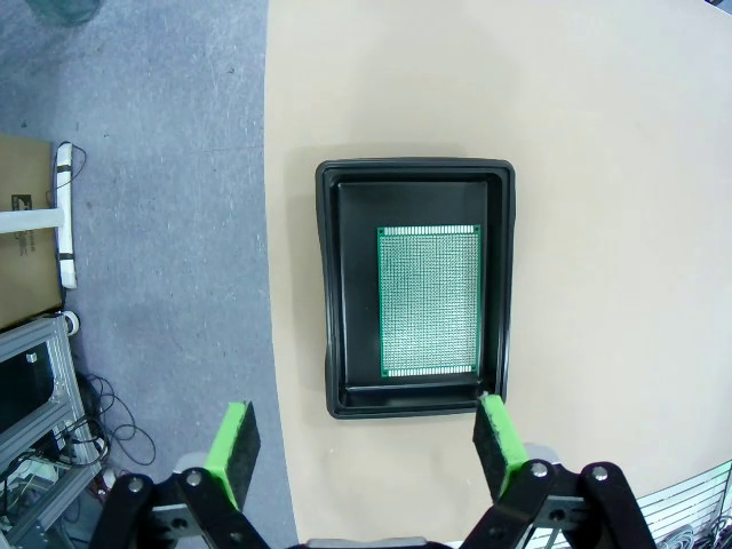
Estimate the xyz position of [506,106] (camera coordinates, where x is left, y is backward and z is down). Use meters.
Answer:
(-0.110, -0.293, -0.136)

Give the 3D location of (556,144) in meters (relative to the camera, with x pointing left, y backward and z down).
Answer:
(-0.154, -0.299, -0.110)

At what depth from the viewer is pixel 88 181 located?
3.726 ft

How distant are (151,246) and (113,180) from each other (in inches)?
10.36

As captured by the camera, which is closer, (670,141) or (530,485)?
(530,485)

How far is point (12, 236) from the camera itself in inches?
36.62

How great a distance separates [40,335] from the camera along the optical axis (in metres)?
1.022

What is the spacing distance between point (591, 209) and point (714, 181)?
0.174 metres

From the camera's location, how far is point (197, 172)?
1.148 m

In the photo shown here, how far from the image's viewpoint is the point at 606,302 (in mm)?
324

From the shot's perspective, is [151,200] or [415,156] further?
[151,200]

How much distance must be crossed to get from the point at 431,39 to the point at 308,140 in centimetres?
12.7

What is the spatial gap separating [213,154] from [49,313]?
32.00 inches

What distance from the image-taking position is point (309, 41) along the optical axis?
0.919 feet

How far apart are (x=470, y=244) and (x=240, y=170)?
100.1 centimetres

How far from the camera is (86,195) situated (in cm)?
114.4

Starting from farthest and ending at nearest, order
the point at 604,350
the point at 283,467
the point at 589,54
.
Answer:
1. the point at 283,467
2. the point at 604,350
3. the point at 589,54

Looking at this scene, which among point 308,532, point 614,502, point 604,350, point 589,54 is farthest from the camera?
point 308,532

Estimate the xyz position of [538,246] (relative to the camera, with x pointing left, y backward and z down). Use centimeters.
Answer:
(-13.8, -31.3, -2.7)

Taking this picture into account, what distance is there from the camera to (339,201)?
300 millimetres

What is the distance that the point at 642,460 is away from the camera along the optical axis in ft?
1.180

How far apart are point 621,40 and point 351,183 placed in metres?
0.288

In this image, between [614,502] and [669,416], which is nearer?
[614,502]
